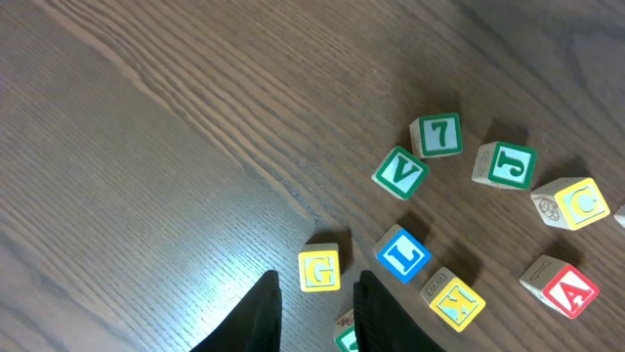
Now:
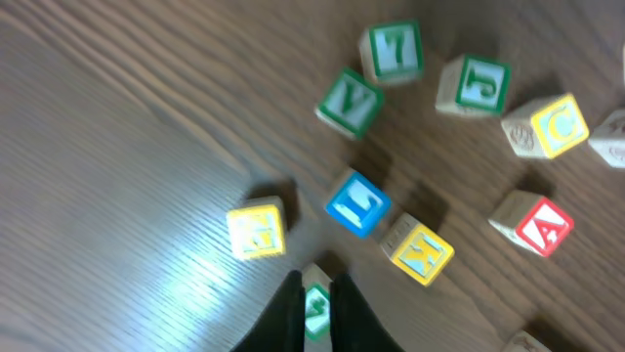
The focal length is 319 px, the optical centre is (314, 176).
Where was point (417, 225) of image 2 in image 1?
[454, 278]
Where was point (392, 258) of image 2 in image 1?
[430, 305]
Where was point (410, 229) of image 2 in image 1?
[448, 281]
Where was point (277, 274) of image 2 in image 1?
[330, 309]
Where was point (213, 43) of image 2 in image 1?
[295, 119]
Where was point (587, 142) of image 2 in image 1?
[613, 217]
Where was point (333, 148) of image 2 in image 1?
[384, 206]
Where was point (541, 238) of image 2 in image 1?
[567, 301]
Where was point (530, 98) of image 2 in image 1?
[557, 175]
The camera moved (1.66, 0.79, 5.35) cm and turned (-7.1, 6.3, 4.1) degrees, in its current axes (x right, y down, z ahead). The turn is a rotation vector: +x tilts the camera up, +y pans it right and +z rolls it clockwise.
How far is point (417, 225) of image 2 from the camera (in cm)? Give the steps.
Same point in image 1: (454, 278)
Lens distortion: small
With the camera's turn undone = (454, 278) rotated by (7.1, -6.3, -4.1) degrees = (416, 224)
Parallax in x = 416 − 417 = -1 px, too small to triangulate
Depth ≈ 19.7 cm
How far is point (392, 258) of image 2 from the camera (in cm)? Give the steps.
Same point in image 1: (430, 305)
Lens distortion: small
With the camera's turn undone = (430, 305) rotated by (7.1, -6.3, -4.1) degrees = (395, 251)
Parallax in y = 251 − 258 = -7 px, too small to triangulate
Depth ≈ 19.8 cm
